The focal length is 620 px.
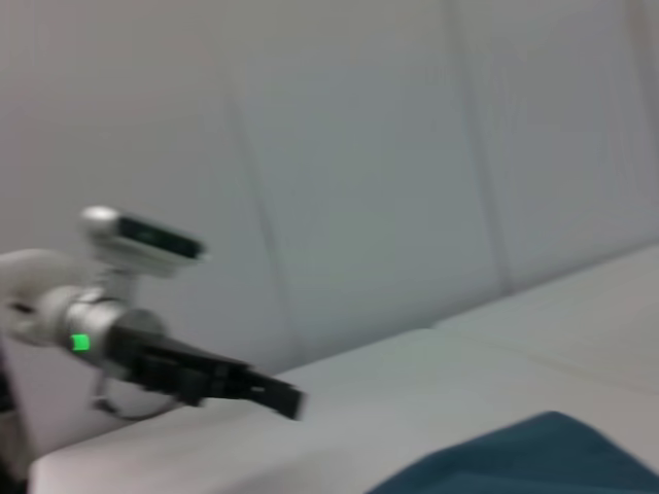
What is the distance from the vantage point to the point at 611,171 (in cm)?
120.0

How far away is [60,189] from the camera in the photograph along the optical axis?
2.943 ft

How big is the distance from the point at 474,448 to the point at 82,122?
2.226 feet

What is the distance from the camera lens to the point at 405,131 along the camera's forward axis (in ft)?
3.409

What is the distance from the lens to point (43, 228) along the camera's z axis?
89.9cm

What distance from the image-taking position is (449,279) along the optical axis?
1097 mm

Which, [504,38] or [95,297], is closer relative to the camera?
[95,297]

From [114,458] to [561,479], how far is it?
525 mm

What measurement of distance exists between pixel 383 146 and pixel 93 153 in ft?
1.469

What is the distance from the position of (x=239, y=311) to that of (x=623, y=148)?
0.792 m

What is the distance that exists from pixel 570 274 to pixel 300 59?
63.7 centimetres

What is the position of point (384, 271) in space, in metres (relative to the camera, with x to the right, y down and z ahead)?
(0.083, 0.036, 1.061)

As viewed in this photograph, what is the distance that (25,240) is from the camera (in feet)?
2.902

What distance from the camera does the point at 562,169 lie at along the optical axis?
1155mm

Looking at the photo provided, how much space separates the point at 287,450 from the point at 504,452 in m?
0.236

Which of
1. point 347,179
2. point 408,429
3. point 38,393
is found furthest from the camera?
point 347,179

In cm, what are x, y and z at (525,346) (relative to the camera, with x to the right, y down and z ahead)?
(24.8, 12.6, 82.1)

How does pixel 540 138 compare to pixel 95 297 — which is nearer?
pixel 95 297

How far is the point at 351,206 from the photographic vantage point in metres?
1.032

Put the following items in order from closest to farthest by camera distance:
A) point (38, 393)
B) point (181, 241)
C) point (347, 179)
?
point (181, 241) < point (38, 393) < point (347, 179)

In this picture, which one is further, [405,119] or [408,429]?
[405,119]

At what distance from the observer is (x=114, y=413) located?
0.867m

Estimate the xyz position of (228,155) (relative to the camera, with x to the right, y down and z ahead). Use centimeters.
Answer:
(-16.7, -14.6, 96.5)
